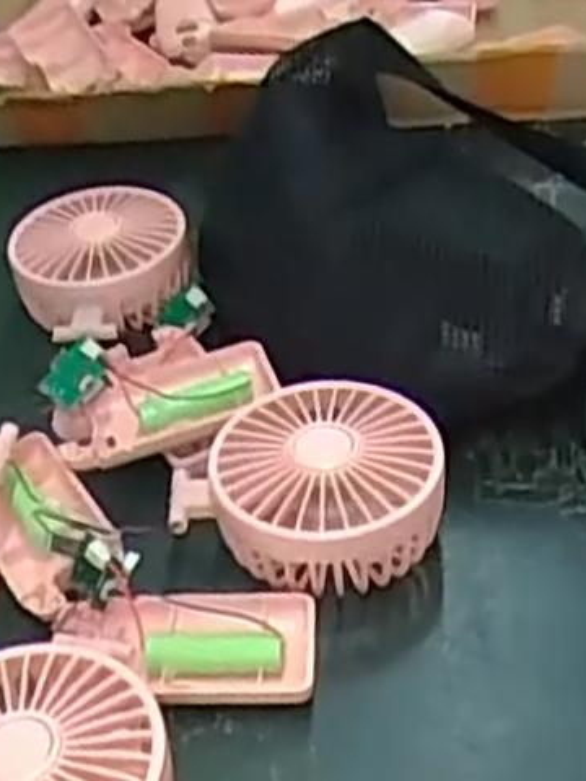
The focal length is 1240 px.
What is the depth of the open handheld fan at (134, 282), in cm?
56.8
